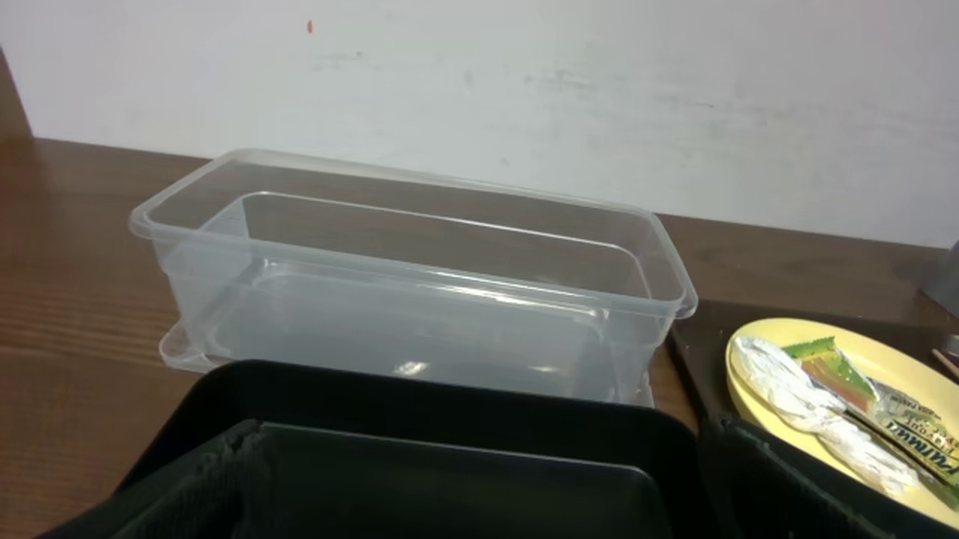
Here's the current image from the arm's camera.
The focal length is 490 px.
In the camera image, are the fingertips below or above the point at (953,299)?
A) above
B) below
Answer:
B
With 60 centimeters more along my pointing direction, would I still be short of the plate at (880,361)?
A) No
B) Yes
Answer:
A
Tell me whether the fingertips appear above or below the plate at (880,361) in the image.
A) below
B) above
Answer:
A
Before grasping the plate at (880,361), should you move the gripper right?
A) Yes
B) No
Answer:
A
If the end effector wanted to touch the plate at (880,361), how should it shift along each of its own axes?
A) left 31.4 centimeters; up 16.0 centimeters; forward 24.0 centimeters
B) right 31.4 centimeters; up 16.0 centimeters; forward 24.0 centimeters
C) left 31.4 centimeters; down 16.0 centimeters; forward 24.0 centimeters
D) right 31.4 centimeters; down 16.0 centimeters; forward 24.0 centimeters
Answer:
D
